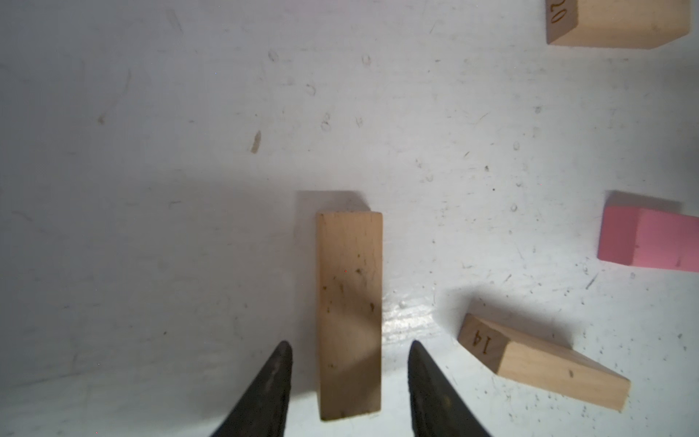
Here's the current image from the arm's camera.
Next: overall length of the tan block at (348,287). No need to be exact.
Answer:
76 millimeters end to end.
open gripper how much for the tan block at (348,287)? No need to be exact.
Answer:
About 26 millimeters across.
